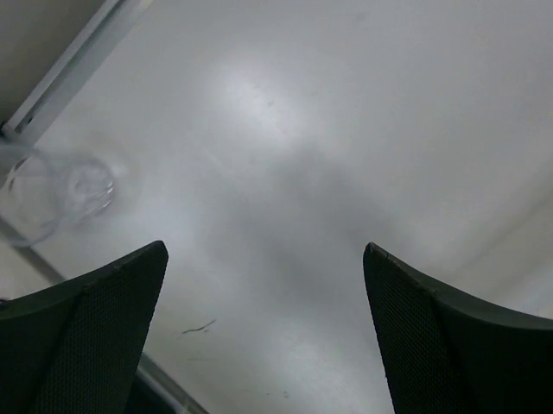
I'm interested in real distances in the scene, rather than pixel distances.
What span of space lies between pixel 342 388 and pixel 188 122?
0.33 metres

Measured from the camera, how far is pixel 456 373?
71mm

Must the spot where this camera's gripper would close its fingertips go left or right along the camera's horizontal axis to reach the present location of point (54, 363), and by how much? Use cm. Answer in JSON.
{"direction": "left", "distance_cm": 4.4}

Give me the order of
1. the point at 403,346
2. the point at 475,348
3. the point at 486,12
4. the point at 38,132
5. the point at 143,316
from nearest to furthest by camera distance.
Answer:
the point at 475,348, the point at 403,346, the point at 143,316, the point at 486,12, the point at 38,132

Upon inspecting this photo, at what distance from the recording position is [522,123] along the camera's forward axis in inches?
12.74

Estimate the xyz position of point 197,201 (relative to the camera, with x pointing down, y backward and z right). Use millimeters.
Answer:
(-9, -356, -83)

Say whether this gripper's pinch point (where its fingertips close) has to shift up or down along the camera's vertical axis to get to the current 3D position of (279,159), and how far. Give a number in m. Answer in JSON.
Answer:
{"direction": "up", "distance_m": 0.068}

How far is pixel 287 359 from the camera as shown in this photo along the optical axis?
376 mm

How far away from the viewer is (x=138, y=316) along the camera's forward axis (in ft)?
0.39

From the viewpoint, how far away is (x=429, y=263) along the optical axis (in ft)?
1.15

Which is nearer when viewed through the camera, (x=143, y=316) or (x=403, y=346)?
(x=403, y=346)

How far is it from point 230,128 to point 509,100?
0.890 ft

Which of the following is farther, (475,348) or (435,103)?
(435,103)

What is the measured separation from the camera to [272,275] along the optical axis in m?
0.36

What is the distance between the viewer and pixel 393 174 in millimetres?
338

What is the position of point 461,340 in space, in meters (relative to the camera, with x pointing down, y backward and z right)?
(0.027, -0.069, 0.038)

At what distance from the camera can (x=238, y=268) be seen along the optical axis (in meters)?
0.36

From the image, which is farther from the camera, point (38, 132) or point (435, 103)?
point (38, 132)

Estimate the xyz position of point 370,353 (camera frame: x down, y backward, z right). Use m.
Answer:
(0.156, -0.369, 0.102)

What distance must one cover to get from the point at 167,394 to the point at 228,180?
0.855 feet

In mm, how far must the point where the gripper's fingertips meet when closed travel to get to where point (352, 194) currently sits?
214

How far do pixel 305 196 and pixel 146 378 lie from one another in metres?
0.28

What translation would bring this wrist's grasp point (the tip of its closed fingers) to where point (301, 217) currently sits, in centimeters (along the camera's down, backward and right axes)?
(-0.9, -20.2, 3.2)

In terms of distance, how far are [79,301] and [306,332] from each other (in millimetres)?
317

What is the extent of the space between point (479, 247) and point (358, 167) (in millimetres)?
149

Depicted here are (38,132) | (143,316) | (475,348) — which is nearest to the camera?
(475,348)

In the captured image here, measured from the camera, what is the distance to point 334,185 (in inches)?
13.53
